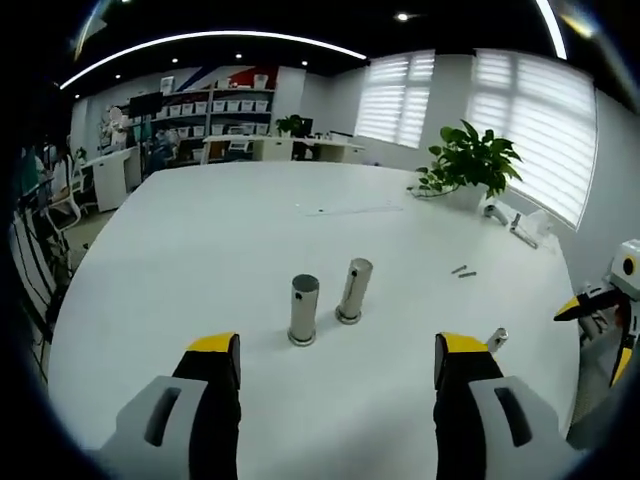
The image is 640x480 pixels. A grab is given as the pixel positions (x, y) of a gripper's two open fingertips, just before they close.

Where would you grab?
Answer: [[276, 308], [328, 314]]

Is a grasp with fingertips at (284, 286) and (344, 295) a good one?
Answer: No

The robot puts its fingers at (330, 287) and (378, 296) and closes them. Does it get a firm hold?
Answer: Yes

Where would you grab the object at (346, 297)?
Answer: [[329, 275], [382, 304]]

